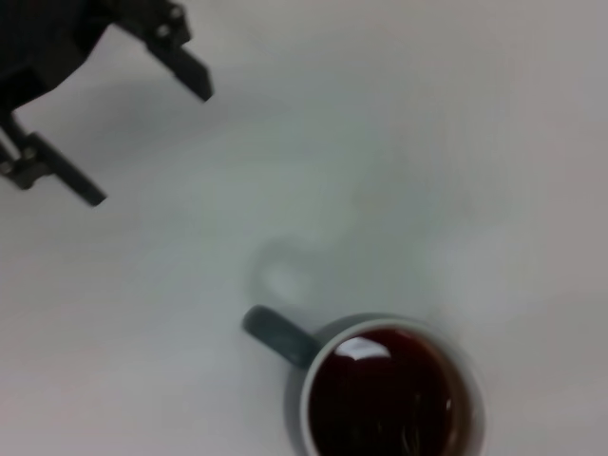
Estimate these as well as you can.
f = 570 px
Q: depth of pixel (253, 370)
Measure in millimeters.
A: 319mm
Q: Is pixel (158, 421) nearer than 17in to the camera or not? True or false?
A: True
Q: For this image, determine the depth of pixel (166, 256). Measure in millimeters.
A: 331mm
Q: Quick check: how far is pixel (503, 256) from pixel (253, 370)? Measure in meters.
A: 0.160m
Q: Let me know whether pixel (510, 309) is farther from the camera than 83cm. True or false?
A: False
